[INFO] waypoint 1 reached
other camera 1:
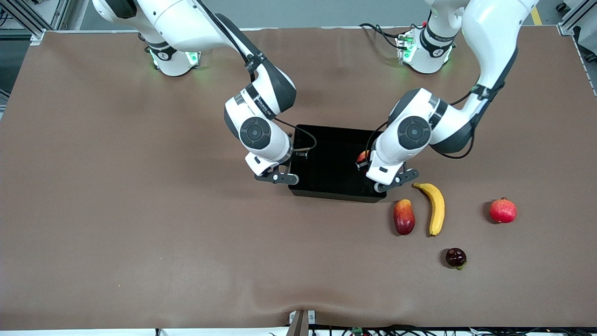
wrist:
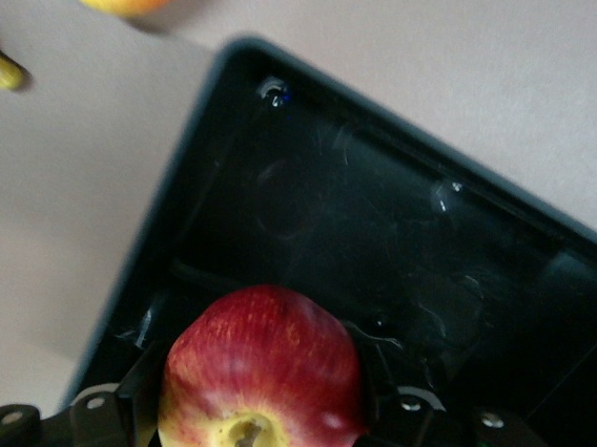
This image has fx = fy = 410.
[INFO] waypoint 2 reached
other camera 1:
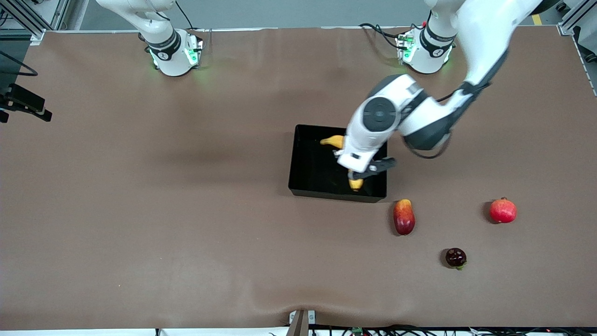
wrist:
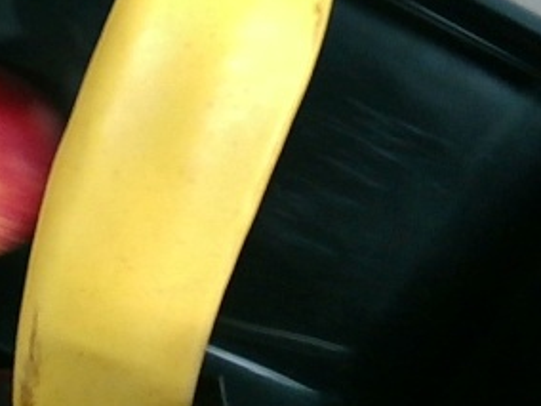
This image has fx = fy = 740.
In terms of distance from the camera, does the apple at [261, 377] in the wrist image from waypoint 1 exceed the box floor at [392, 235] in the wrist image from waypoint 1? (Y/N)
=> N
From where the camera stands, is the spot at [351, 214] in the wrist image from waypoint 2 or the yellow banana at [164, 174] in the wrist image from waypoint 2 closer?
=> yellow banana at [164, 174] in the wrist image from waypoint 2
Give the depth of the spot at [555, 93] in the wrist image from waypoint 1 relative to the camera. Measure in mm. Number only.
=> 243
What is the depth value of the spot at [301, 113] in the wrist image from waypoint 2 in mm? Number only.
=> 307
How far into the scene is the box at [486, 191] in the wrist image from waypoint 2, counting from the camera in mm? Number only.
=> 327
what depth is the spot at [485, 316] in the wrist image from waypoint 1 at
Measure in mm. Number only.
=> 293
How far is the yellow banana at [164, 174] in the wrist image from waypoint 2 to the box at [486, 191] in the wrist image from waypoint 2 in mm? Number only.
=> 232
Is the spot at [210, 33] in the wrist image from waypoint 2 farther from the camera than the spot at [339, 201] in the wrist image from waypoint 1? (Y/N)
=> N
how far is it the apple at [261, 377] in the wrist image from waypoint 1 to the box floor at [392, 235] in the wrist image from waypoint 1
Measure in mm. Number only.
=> 168
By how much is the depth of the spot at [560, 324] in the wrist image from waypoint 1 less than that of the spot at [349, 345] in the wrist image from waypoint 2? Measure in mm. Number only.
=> 55
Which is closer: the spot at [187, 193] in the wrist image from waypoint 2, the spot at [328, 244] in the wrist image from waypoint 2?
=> spot at [187, 193] in the wrist image from waypoint 2
